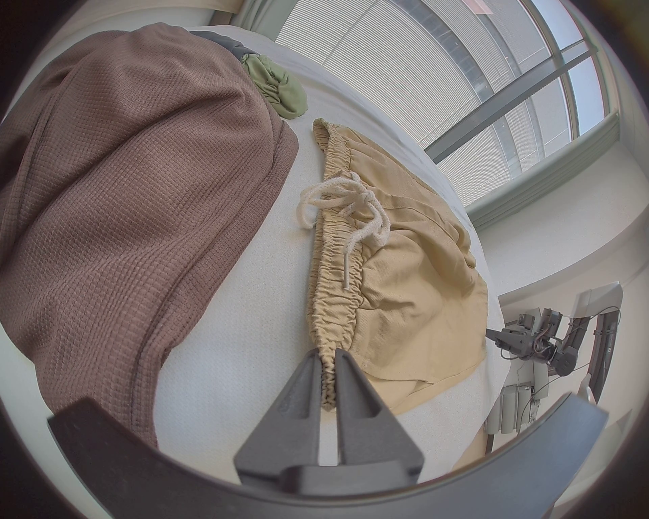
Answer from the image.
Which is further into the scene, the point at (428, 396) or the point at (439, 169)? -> The point at (439, 169)
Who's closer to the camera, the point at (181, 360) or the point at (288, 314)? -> The point at (181, 360)
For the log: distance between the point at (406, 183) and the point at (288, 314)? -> Approx. 249 mm
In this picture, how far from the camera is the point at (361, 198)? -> Approx. 132 mm
